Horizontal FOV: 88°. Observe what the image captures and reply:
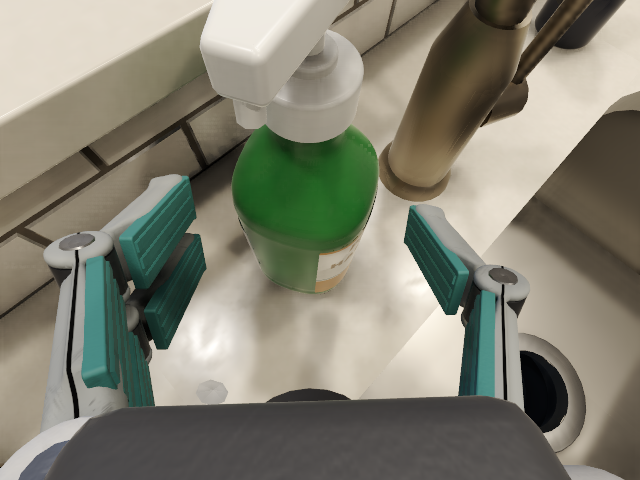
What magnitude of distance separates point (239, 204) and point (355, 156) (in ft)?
0.161

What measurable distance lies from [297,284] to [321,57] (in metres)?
0.134

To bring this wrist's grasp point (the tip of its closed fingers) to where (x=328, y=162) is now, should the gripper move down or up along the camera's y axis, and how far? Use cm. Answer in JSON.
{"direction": "up", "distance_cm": 2.6}

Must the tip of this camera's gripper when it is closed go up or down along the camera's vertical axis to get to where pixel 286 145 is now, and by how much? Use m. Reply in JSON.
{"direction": "up", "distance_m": 0.030}

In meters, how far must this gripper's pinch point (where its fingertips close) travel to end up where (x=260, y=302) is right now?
0.100

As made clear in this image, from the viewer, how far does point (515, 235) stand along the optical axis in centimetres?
47.8

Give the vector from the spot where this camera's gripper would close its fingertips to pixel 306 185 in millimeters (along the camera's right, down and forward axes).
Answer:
(2, -18, -17)

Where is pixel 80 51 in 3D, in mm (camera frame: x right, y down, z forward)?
(-81, -64, 112)

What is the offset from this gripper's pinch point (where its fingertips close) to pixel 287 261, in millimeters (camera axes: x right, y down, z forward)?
(-9, 11, 26)

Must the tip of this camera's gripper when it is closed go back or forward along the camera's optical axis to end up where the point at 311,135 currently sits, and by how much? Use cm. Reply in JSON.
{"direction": "back", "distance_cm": 3.7}

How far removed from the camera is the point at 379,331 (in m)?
0.214

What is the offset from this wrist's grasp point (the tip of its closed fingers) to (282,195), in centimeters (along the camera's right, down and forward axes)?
(-0.7, -1.5, -1.3)

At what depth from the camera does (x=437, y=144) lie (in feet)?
0.651

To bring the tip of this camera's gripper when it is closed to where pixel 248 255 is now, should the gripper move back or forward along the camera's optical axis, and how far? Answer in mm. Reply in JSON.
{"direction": "forward", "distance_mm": 96}

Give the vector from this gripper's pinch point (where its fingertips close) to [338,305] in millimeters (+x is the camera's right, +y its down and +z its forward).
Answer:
(19, 44, 86)

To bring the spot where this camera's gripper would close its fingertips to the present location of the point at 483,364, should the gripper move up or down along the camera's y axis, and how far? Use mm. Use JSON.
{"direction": "down", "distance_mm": 27}

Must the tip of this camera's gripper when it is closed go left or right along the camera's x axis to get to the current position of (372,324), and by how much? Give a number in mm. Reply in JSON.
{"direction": "right", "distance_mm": 40}

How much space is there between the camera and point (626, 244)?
17.63 inches

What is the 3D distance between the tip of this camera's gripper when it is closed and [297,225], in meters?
0.009

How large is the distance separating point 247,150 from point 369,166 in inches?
1.91
